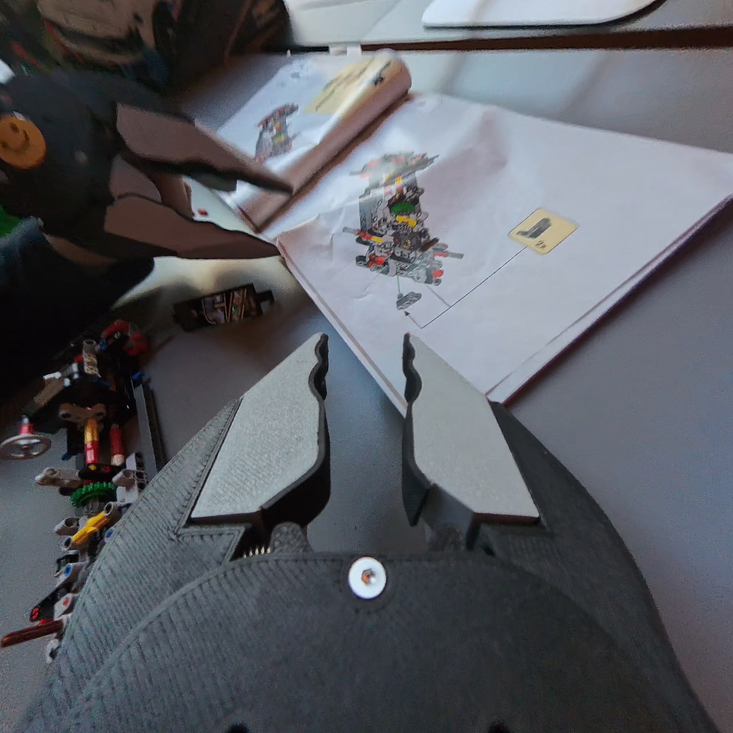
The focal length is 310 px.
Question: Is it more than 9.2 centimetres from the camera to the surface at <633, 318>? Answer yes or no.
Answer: yes

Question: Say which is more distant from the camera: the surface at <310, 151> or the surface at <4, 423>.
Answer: the surface at <4, 423>

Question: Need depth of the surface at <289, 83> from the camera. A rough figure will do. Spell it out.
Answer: thirty-nine centimetres

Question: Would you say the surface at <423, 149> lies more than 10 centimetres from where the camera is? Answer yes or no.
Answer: yes

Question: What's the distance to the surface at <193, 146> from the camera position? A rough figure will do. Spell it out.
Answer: nineteen centimetres

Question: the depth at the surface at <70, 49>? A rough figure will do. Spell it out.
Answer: fifty-one centimetres

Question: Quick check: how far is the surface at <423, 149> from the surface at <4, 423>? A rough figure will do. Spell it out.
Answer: forty-nine centimetres

